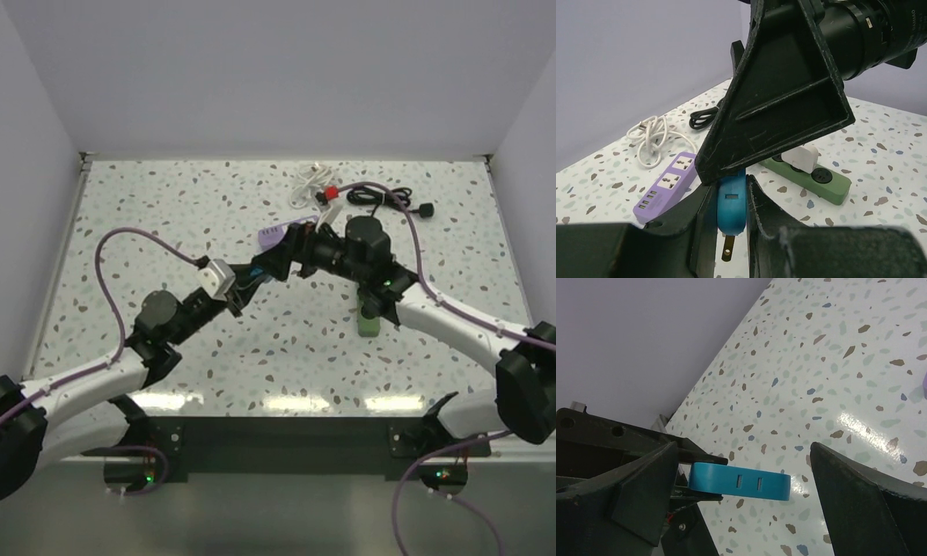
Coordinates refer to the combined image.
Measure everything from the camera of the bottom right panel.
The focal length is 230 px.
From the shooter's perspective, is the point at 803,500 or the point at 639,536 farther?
the point at 803,500

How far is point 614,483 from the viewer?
0.081 meters

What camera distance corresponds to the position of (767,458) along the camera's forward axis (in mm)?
412

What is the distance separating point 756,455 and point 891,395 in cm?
23.8

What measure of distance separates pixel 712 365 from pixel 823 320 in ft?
1.054

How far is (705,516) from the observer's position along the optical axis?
45.7cm

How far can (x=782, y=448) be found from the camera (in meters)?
0.400

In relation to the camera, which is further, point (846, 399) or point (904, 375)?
point (846, 399)

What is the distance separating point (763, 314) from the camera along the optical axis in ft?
1.894

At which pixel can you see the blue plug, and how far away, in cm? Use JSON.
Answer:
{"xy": [740, 482], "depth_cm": 13.1}

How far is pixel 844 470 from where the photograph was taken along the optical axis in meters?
0.098

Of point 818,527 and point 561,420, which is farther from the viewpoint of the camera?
point 818,527

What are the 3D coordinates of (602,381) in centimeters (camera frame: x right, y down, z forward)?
(-37.7, -10.3, 59.1)

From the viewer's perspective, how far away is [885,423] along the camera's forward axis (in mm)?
309

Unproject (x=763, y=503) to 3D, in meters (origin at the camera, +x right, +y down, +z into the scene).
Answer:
(0.029, 0.141, 0.385)

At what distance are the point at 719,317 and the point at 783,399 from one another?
362 millimetres

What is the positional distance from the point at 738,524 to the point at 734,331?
1.611 ft

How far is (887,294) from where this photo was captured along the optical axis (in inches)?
14.75
